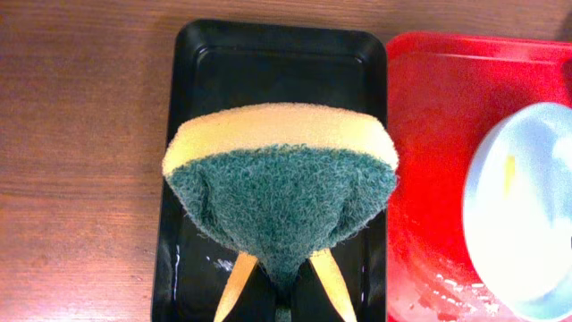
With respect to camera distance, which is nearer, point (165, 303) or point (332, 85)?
point (165, 303)

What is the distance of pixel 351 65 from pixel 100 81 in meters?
0.25

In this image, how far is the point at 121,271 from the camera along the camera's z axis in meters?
0.26

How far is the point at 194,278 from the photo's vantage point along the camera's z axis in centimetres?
26.3

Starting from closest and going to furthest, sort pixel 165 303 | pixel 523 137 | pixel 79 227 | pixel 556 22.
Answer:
pixel 165 303, pixel 79 227, pixel 523 137, pixel 556 22

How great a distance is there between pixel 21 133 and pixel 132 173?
0.11m

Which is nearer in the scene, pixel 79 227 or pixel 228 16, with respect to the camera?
pixel 79 227

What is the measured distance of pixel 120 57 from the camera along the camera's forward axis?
0.936ft

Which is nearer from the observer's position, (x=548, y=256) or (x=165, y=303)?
(x=165, y=303)

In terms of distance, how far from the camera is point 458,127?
0.30 m

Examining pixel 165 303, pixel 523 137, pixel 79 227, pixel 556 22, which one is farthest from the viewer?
pixel 556 22

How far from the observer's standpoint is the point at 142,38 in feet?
0.95

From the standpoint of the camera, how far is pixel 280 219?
65 millimetres

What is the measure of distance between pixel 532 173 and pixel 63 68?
0.48 meters

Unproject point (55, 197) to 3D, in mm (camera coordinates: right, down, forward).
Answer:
(-214, 33, 266)

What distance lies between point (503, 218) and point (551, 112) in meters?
0.11

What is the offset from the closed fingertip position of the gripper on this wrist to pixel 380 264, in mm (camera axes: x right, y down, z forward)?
(81, 54, 151)

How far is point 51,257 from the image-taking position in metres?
0.26

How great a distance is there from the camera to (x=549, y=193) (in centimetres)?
29.0

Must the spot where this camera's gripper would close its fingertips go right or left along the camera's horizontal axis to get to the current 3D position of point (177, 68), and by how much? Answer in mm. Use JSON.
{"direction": "left", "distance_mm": 94}

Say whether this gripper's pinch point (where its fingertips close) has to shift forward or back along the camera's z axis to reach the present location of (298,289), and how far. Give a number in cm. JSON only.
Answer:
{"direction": "back", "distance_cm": 2.8}

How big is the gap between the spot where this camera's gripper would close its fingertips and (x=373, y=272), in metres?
0.19

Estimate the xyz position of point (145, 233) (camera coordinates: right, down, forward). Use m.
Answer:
(-0.131, 0.066, 0.268)

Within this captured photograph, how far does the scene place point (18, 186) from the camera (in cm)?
26.5

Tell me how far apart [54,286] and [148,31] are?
10.03 inches

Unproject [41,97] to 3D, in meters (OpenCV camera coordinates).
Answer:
(-0.236, -0.061, 0.276)

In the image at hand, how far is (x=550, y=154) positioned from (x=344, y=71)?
0.737ft
